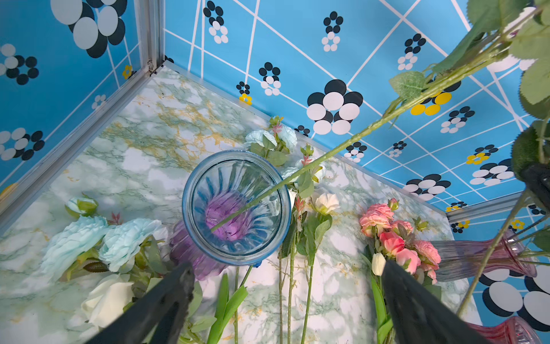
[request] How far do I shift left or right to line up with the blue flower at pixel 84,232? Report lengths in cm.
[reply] 24.5cm to the left
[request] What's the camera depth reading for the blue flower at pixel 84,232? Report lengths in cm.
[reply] 23.5cm
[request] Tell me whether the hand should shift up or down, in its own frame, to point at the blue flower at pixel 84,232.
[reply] down
